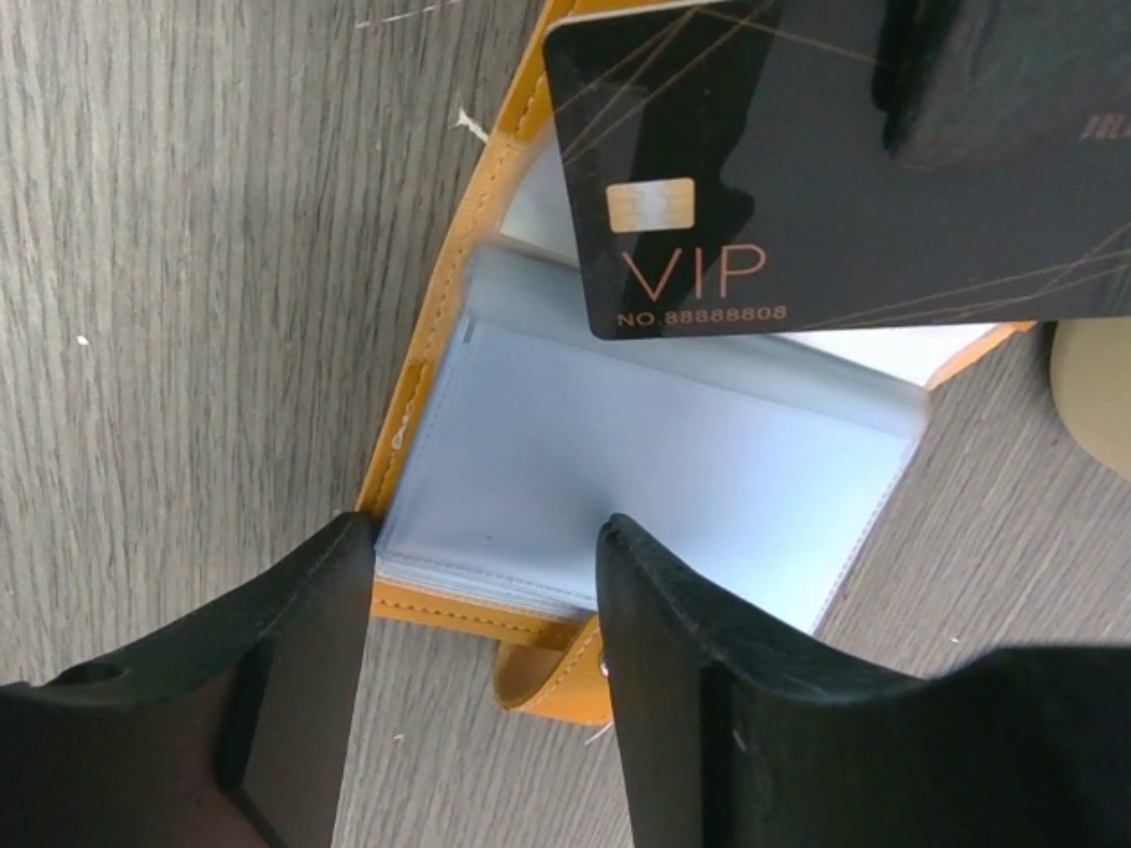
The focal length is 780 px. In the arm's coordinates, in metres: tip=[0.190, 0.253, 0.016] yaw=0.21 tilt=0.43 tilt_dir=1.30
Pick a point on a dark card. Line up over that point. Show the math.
Dark card: pixel (1067, 205)
Going straight down, the gripper lands at: (478, 524)
Error right in the image: about 0.063 m
Error up in the image: about 0.066 m
Image right, in the arm's axes = (cos(yaw), sin(yaw)) = (cos(0.21), sin(0.21)) = (0.978, 0.208)
Image up, in the arm's axes = (-sin(yaw), cos(yaw)) = (-0.208, 0.978)
Move = error right * image right + error up * image up = 0.063 * (0.978, 0.208) + 0.066 * (-0.208, 0.978) = (0.048, 0.078) m
Target = tip + move = (0.190, 0.253) + (0.048, 0.078) = (0.238, 0.331) m
Length of the move = sqrt(0.048^2 + 0.078^2) = 0.092 m
Already lined up (within 0.02 m)? 0.092 >= 0.02, so no
